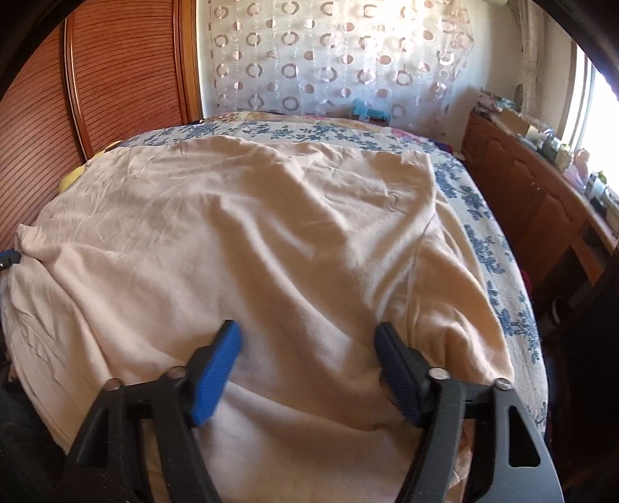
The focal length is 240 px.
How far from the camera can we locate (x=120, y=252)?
139 mm

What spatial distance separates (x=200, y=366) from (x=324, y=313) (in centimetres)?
6.5

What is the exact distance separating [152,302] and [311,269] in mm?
93

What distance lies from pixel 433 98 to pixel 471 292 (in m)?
2.067

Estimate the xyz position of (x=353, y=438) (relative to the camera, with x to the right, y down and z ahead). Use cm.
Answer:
(1.9, 7.9, 8.1)

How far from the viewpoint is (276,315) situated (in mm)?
117

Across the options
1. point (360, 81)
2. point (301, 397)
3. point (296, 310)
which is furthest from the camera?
point (360, 81)

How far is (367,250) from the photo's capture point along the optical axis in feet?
0.468

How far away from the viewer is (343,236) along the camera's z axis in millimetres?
147

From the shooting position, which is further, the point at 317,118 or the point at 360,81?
the point at 360,81

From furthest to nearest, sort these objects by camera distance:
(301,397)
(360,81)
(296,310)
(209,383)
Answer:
(360,81), (296,310), (301,397), (209,383)

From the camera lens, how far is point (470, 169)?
157.5 centimetres

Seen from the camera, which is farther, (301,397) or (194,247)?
(194,247)

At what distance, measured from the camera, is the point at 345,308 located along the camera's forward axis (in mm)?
120

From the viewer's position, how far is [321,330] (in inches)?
4.27

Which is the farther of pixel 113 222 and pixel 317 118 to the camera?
pixel 317 118

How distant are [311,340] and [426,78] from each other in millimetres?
2105

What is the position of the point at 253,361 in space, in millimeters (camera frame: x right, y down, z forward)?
(-26, 50, 103)

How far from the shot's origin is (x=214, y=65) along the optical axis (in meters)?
1.614

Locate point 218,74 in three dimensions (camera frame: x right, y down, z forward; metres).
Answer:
(-0.814, -1.617, 1.677)

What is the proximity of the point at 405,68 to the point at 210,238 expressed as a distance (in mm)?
2060

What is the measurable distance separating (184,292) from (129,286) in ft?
0.138

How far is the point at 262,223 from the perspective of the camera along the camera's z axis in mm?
159
